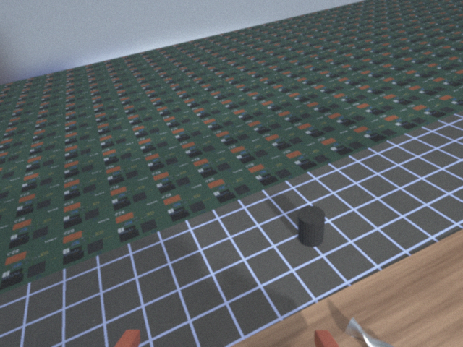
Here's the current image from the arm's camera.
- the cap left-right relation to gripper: right
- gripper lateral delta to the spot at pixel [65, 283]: left: 12 cm
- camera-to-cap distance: 21 cm
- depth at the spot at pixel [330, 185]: 28 cm
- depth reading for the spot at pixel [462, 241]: 21 cm
